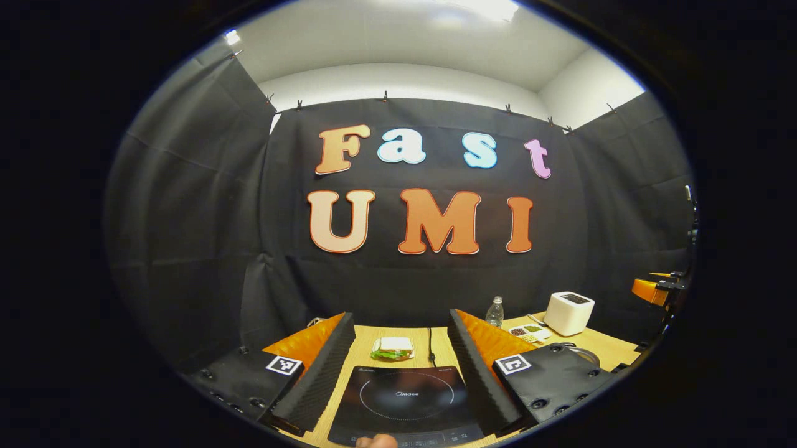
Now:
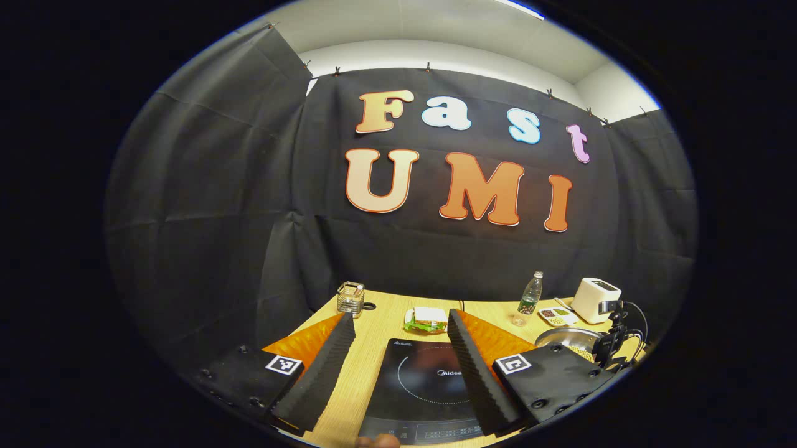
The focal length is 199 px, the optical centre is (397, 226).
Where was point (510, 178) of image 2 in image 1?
[466, 207]
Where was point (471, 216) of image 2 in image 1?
[430, 250]
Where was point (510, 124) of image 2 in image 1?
[466, 151]
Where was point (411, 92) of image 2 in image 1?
[368, 126]
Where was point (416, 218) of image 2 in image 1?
[378, 255]
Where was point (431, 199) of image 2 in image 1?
[390, 236]
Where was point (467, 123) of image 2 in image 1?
[422, 155]
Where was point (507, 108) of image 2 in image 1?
[462, 133]
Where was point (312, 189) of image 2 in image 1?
[280, 230]
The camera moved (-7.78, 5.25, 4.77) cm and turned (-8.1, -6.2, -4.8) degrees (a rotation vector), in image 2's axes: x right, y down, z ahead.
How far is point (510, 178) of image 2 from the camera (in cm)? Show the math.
In image 1: (466, 207)
Lens distortion: too large to triangulate
Depth ≈ 73.1 cm
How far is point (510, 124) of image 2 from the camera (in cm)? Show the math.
In image 1: (466, 151)
Lens distortion: too large to triangulate
Depth ≈ 72.8 cm
